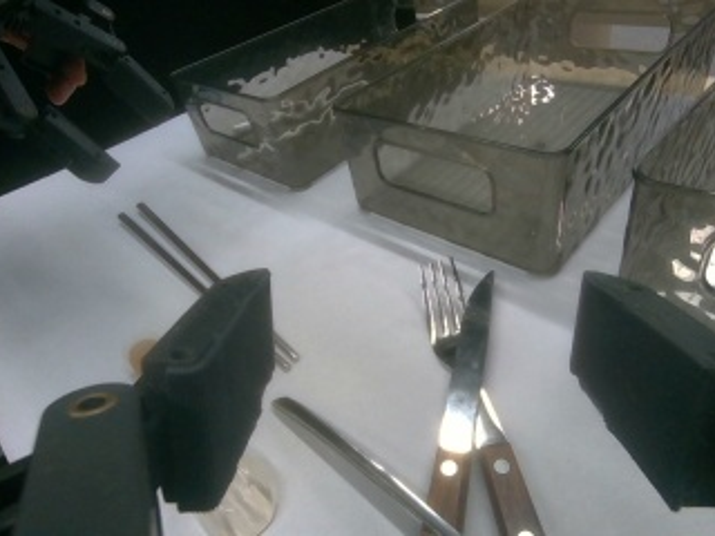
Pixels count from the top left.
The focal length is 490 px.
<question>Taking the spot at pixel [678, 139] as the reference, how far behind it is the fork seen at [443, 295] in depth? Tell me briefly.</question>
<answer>0.049m farther.</answer>
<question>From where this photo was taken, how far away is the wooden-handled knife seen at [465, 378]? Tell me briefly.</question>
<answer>Somewhere near 0.214m.</answer>
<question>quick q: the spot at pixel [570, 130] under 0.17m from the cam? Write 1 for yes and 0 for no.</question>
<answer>0</answer>
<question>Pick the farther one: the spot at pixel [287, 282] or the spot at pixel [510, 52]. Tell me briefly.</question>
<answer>Farther: the spot at pixel [510, 52]</answer>
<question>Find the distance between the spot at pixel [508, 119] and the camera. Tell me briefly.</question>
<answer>Looks like 0.407m.</answer>
